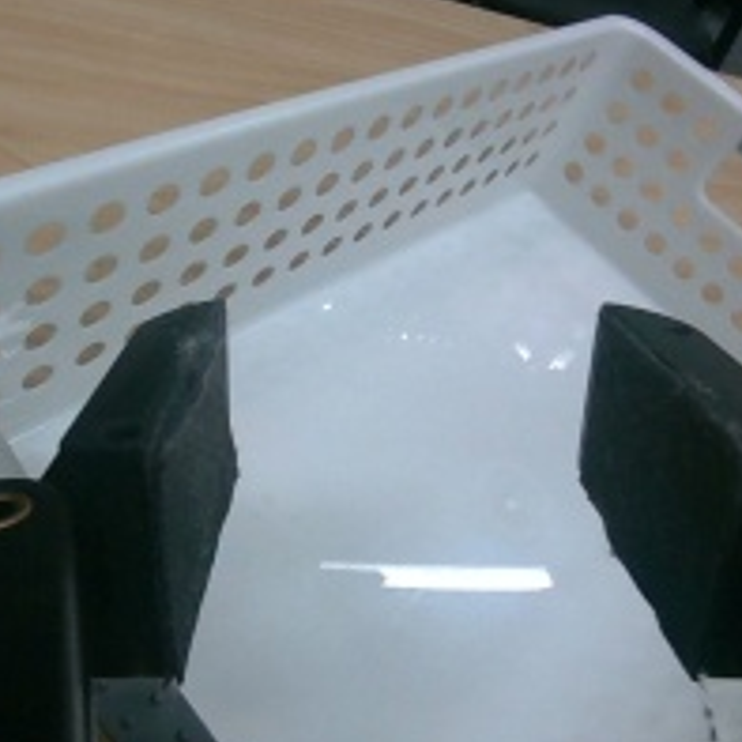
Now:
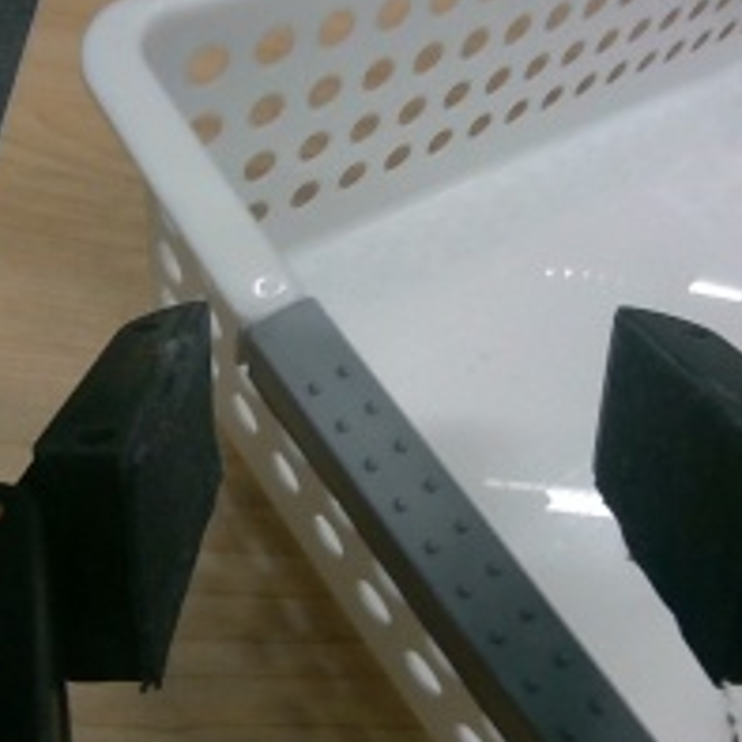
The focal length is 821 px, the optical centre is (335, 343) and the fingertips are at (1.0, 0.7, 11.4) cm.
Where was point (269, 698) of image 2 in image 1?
out of view
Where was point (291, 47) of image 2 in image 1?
[62, 237]
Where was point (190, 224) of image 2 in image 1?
out of view
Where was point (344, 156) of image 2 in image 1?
[127, 316]
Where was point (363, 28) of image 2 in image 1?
[134, 214]
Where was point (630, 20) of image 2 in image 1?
[398, 179]
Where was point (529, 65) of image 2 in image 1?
[305, 224]
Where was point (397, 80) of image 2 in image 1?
[174, 251]
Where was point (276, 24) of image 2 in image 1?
[45, 221]
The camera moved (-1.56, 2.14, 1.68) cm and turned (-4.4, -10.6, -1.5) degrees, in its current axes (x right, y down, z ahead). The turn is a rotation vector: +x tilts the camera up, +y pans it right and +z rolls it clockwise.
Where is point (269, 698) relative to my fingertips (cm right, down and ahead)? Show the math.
In image 1: out of view, so can't triangulate
Estimated depth ≈ 16.2 cm
Right of the camera = (x - centre x) × depth / focal length = (269 - 335) × 16.2 / 821 = -1.3 cm
Down from the camera = (y - centre y) × depth / focal length = (698 - 343) × 16.2 / 821 = 7.0 cm
From the fingertips = (right, down, depth) - fingertips = (-1.3, 7.0, 16.2) - (1.0, 0.7, 11.4) = (-2.3, 6.3, 4.8) cm
Would closing now pinch that exact spot? no
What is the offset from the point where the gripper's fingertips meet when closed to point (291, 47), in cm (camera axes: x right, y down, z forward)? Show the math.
In image 1: (62, 237)
Lens distortion: small
With the camera's turn undone = (62, 237) rotated by (4.4, 10.6, 1.5) degrees = (224, 173)
Shift in y = 173 - 47 = 126 px
Pixels from centre = 173 - 343 = -170 px
Depth = (focal length × move down - pixels from centre × move ahead) / shift = (821 × 2.14 - (-170) × 1.68) / 126 = (1756.94 - (-285.6)) / 126 = 2042.54 / 126 = 16.2 cm
Right of the camera = (x - centre x) × depth / focal length = (291 - 335) × 16.2 / 821 = -0.9 cm
Down from the camera = (y - centre y) × depth / focal length = (47 - 343) × 16.2 / 821 = -5.8 cm
From the fingertips = (right, down, depth) - fingertips = (-0.9, -5.8, 16.2) - (1.0, 0.7, 11.4) = (-1.9, -6.5, 4.8) cm
Would closing now pinch that exact spot? no
